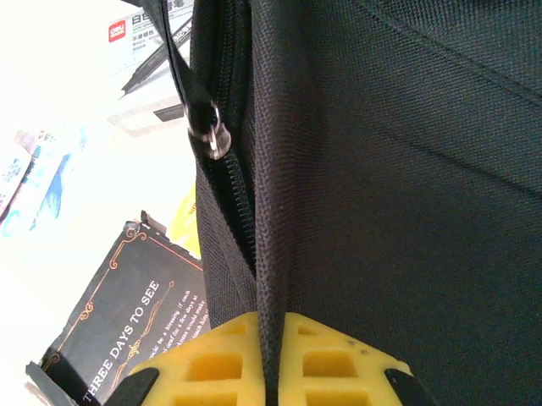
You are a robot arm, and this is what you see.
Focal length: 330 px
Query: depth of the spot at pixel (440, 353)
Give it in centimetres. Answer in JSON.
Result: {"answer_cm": 12.1}
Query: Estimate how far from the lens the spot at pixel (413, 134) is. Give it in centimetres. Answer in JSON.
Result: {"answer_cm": 12.2}
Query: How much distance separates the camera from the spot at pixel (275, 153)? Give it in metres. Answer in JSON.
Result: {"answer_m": 0.073}
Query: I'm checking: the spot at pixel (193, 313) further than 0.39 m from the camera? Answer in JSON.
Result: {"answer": false}
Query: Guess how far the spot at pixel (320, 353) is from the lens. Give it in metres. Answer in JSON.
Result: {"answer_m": 0.070}
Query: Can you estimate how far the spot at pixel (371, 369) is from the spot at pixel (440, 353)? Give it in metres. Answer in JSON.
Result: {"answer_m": 0.076}
